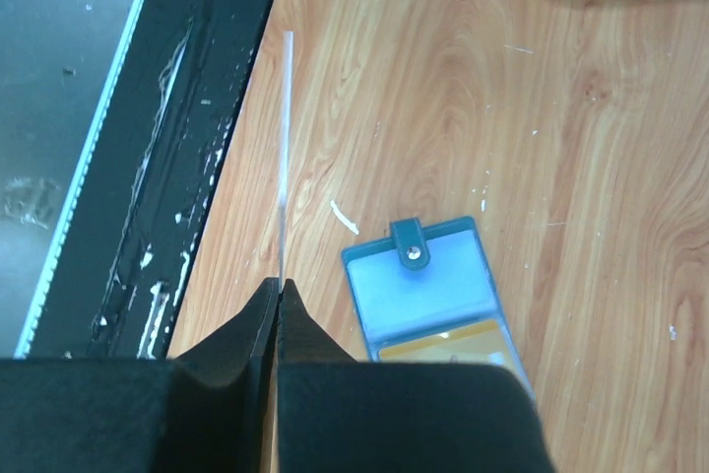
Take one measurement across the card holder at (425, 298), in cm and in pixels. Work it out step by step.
Actual size ≈ 10.1 cm
Edge pixels: (365, 342), (497, 297)
Size in pixels = √((497 - 365)² + (342 - 297)²) = 139 px
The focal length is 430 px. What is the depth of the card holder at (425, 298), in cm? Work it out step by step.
Distance from the camera = focal length · actual size / size in pixels = 430 · 10.1 / 139 = 31.2 cm
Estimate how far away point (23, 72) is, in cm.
40.2
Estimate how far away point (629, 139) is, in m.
0.316
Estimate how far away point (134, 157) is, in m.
0.371
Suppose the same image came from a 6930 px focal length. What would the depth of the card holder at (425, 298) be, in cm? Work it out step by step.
Distance from the camera = focal length · actual size / size in pixels = 6930 · 10.1 / 139 = 503.5 cm
